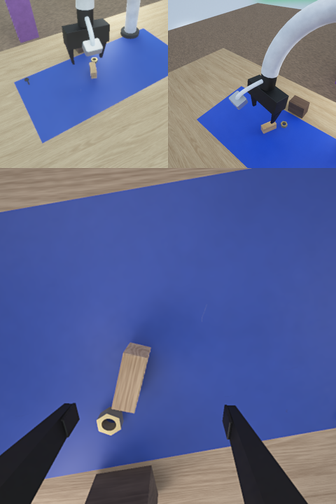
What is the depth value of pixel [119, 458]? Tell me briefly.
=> The picture puts pixel [119, 458] at a depth of 10.0 inches.
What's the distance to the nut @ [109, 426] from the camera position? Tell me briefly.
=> The scene depth at the nut @ [109, 426] is 9.3 inches.
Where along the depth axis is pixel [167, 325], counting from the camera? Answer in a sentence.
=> From the viewpoint of this photo, pixel [167, 325] is 8.2 inches away.
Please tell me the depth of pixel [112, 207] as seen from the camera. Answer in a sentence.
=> In this image, the depth of pixel [112, 207] is roughly 7.1 inches.
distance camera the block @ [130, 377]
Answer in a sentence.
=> From where the picture was taken, the block @ [130, 377] is about 7.3 inches away.
